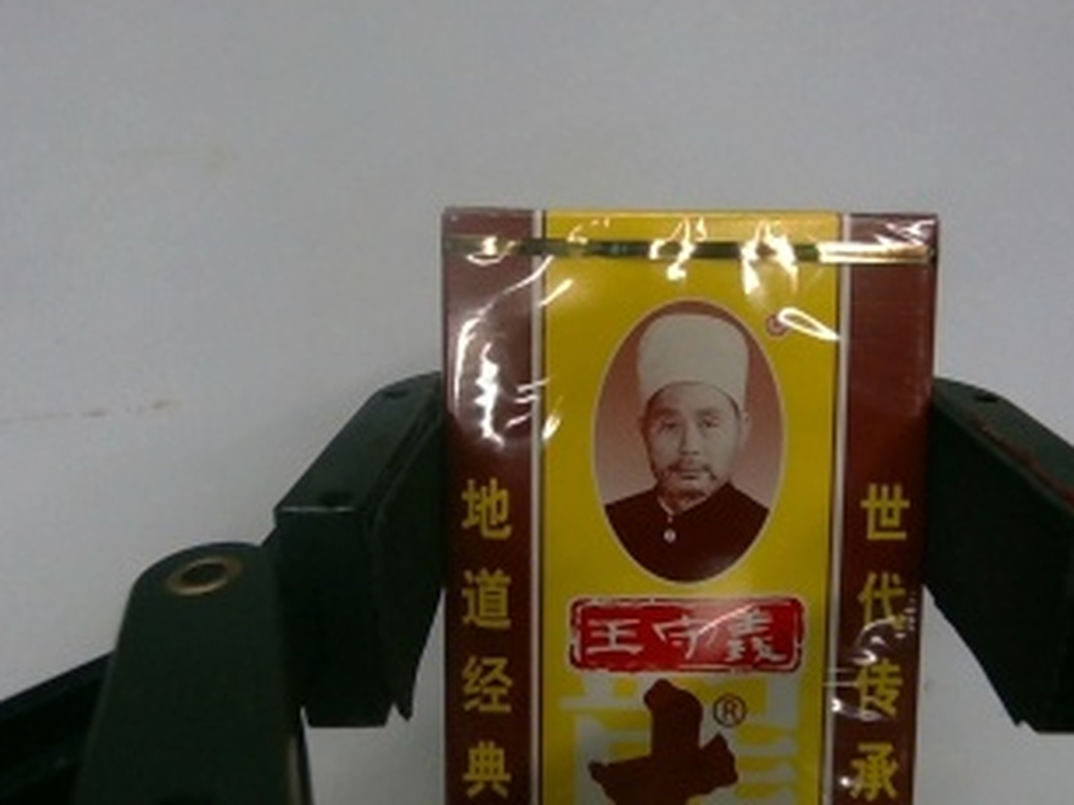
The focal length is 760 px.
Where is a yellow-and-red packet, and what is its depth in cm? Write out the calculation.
Pixel: (690, 351)
Opposite edges: (449, 507), (921, 507)
Size in the image = 921 − 449 = 472 px
Actual size ≈ 5.3 cm
Depth = focal length × actual size ÷ size in the image = 760 × 5.3 ÷ 472 = 8.5 cm
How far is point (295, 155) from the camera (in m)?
0.196
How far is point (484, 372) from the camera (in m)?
0.083
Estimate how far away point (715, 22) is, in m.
0.220
